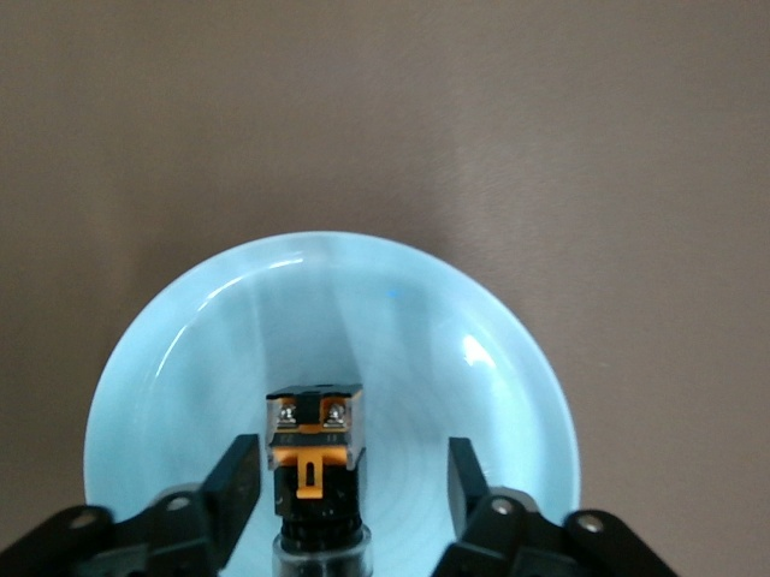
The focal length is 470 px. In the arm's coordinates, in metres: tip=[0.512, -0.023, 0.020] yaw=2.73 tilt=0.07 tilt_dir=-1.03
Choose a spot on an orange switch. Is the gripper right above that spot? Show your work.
Orange switch: pixel (317, 457)
Going straight down, the gripper lands at: (357, 459)
Error right in the picture ≈ -0.012 m
Error up in the picture ≈ 0.007 m
Picture right, in the arm's axes = (cos(yaw), sin(yaw)) = (cos(2.73), sin(2.73)) = (-0.916, 0.400)
Picture up, in the arm's axes = (-sin(yaw), cos(yaw)) = (-0.400, -0.916)
Move = error right × picture right + error up × picture up = -0.012 × (-0.916, 0.400) + 0.007 × (-0.400, -0.916) = (0.008, -0.011) m
Target = tip + move = (0.512, -0.023) + (0.008, -0.011) = (0.520, -0.034) m
Length of the move = √(0.008² + (-0.011)²) = 0.014 m
Lined up (within 0.02 m)? 0.014 < 0.02, so yes
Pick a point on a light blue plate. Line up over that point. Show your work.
Light blue plate: pixel (397, 349)
Going straight down, the gripper lands at: (357, 459)
Error right in the picture ≈ 0.014 m
Error up in the picture ≈ 0.036 m
Picture right, in the arm's axes = (cos(yaw), sin(yaw)) = (cos(2.73), sin(2.73)) = (-0.916, 0.400)
Picture up, in the arm's axes = (-sin(yaw), cos(yaw)) = (-0.400, -0.916)
Move = error right × picture right + error up × picture up = 0.014 × (-0.916, 0.400) + 0.036 × (-0.400, -0.916) = (-0.027, -0.027) m
Target = tip + move = (0.512, -0.023) + (-0.027, -0.027) = (0.485, -0.050) m
Length of the move = √((-0.027)² + (-0.027)²) = 0.038 m
Already lined up (within 0.02 m)? 0.038 ≥ 0.02, so no
